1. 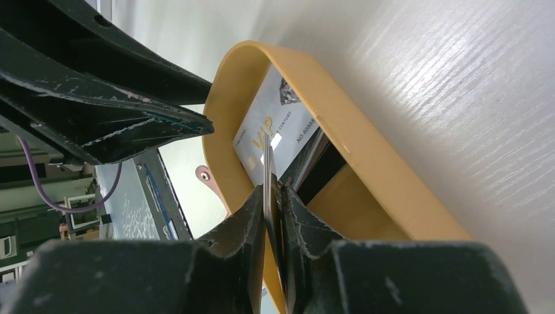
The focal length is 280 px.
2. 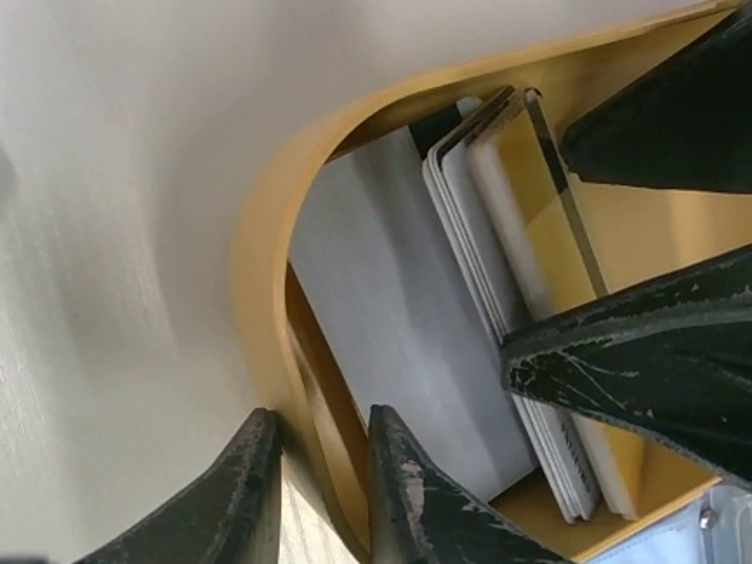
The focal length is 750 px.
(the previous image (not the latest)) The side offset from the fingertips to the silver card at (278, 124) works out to 0.3 centimeters right.
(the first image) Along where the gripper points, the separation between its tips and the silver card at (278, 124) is 4.6 centimeters.
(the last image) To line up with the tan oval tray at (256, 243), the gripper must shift left.
